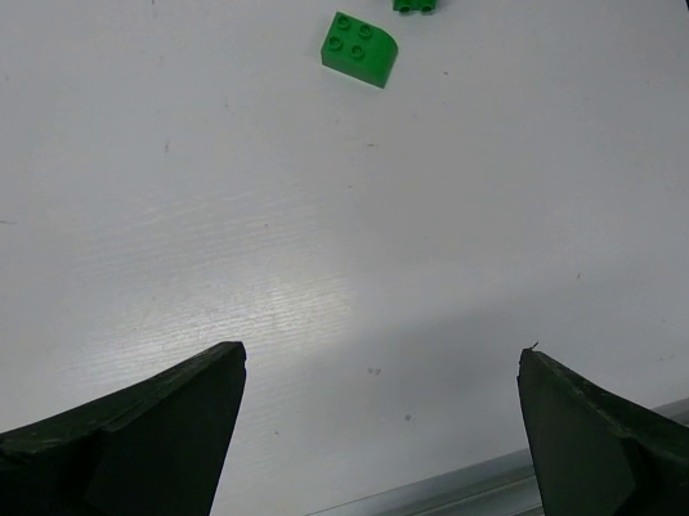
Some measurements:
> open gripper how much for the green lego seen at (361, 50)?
Roughly 1.9 in
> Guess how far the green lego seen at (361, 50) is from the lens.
Roughly 13.5 in
